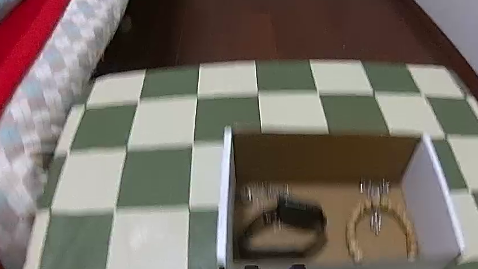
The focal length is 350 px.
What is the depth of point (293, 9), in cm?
148.3
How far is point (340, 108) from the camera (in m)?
0.419
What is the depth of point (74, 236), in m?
0.301
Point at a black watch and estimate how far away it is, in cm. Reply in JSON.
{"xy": [296, 214], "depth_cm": 30.5}
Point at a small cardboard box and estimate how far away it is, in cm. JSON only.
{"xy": [321, 168], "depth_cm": 32.9}
